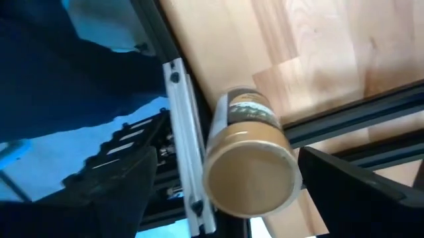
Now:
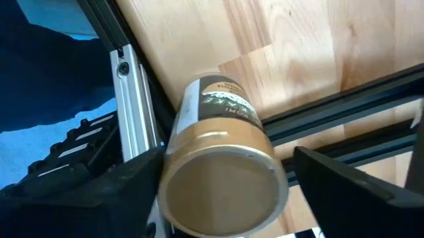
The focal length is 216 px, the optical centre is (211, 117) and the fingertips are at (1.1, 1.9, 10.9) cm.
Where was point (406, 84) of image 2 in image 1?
out of view
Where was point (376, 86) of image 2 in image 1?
[397, 94]
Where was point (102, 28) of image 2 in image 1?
[159, 43]
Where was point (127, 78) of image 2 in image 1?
[178, 85]
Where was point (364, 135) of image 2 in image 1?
[389, 139]
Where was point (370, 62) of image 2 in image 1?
[392, 71]
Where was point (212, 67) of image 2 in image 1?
[247, 77]
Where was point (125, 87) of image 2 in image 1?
[176, 92]
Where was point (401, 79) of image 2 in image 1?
[420, 87]
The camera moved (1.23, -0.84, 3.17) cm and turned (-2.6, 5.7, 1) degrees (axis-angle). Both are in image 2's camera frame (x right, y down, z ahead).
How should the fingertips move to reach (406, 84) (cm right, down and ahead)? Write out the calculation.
Match in image 1: out of view, so can't triangulate
Depth by eye ≈ 17.1 cm
Right of the camera ≈ 15.7 cm
Down from the camera ≈ -2.7 cm
From the fingertips = (right, down, depth) - fingertips = (15.7, -2.7, 17.1) - (1.1, 1.9, 10.9) = (14.6, -4.6, 6.2) cm
Between the fingers? no
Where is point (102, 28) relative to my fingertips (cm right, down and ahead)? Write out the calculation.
Match in image 1: (159, 43)
Lens distortion: small
With the camera's turn undone = (159, 43) rotated by (2.6, -5.7, -1) degrees = (133, 31)
Parallax in x = 133 - 102 = 31 px
Pixels from centre = 133 - 211 = -78 px
Depth = (focal length × move right - pixels from centre × move ahead) / parallax = (216 × 1.23 - (-78) × 3.17) / 31 = (265.68 - (-247.26)) / 31 = 512.94 / 31 = 16.5 cm
Right of the camera = (x - centre x) × depth / focal length = (102 - 211) × 16.5 / 216 = -8.3 cm
Down from the camera = (y - centre y) × depth / focal length = (28 - 117) × 16.5 / 216 = -6.8 cm
From the fingertips = (right, down, depth) - fingertips = (-8.3, -6.8, 16.5) - (1.1, 1.9, 10.9) = (-9.4, -8.7, 5.6) cm
Between the fingers? no
